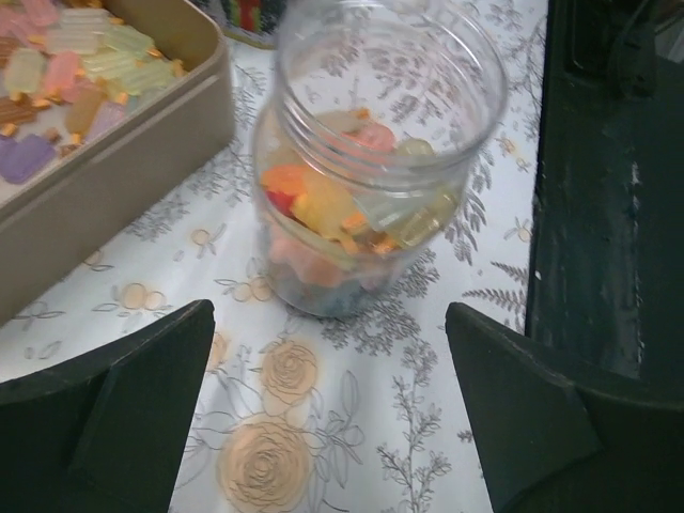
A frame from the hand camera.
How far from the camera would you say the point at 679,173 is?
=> ~28.6 centimeters.
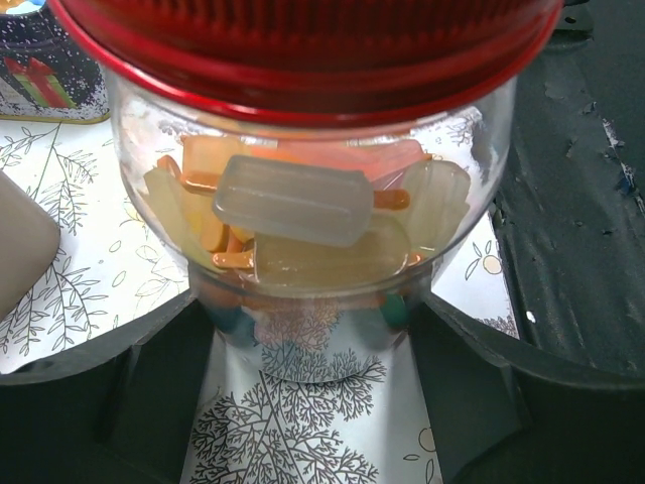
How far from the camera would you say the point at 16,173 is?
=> ~18.2 centimeters.
